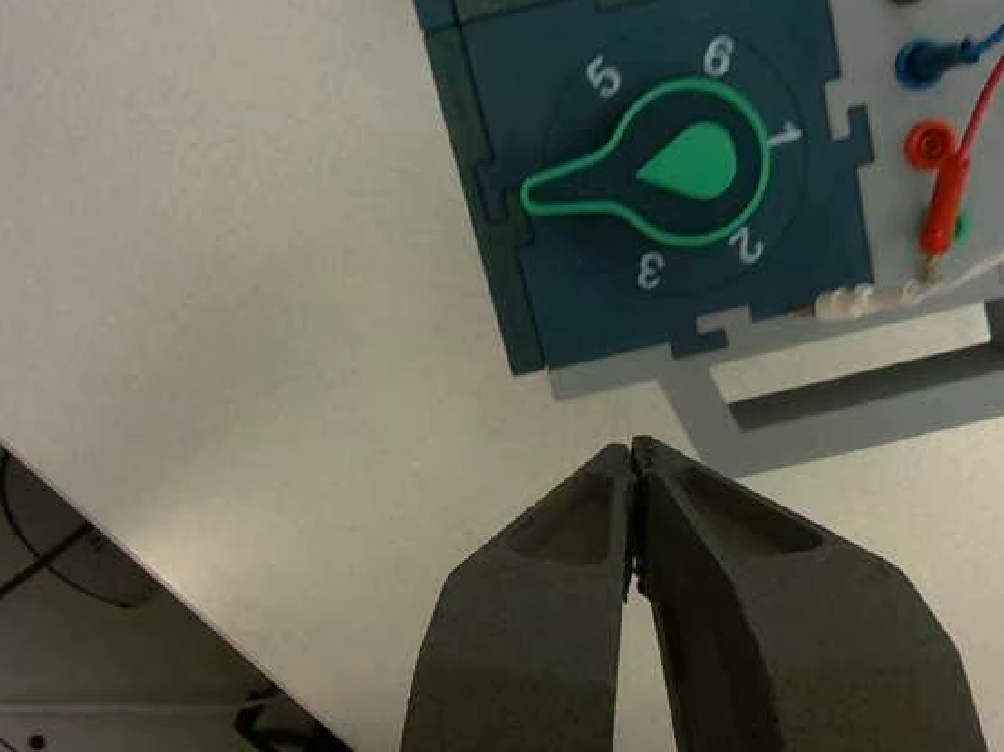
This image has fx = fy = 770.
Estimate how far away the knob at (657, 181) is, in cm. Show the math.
Actual size ≈ 3.8 cm
Opposite edges: (616, 124), (703, 245)
Apparent size = sqrt((703 - 616)^2 + (245 - 124)^2) = 149 px
Depth = focal length * actual size / apparent size = 770 * 3.8 / 149 = 19.6 cm
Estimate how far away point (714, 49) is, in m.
0.210
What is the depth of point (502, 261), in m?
0.220
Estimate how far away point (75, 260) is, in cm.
30.5
